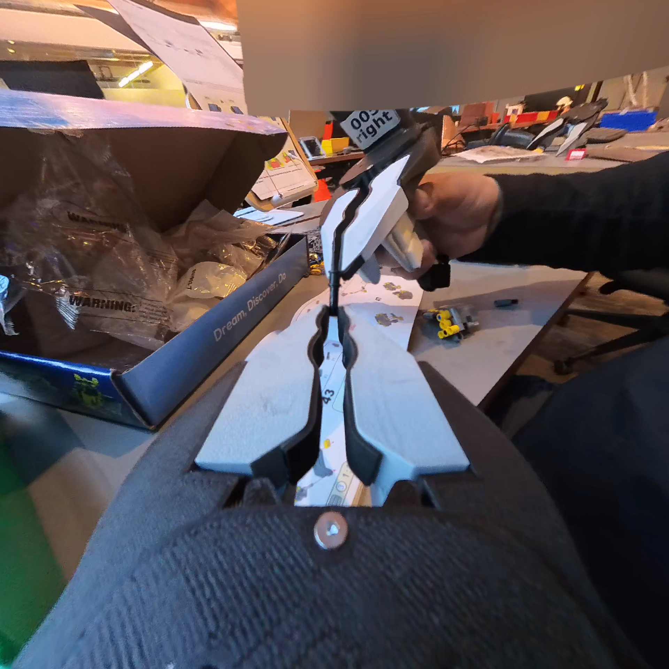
Where along the depth axis is the surface at <548, 325>, counting from the camera?
30.8 cm from the camera.
If you measured straight from the surface at <648, 161> to the surface at <226, 242> with a ruler, what would you get?
Approximately 43.6 cm.
Say the depth of the surface at <648, 161>.
Looks like 26.7 cm.
What's the camera depth reading for the surface at <226, 242>?
Maybe 33.4 cm.
What's the depth to the surface at <640, 230>?
The camera is 26.7 cm from the surface at <640, 230>.
Which has the larger distance to the camera, the surface at <646, 194> or the surface at <69, 27>?
Farther: the surface at <69, 27>
Tell me the distance from the viewpoint to the surface at <260, 316>.
Estimated at 33.1 cm.
Can you estimate how far the surface at <640, 230> is from the surface at <260, 316>?
~39.1 cm
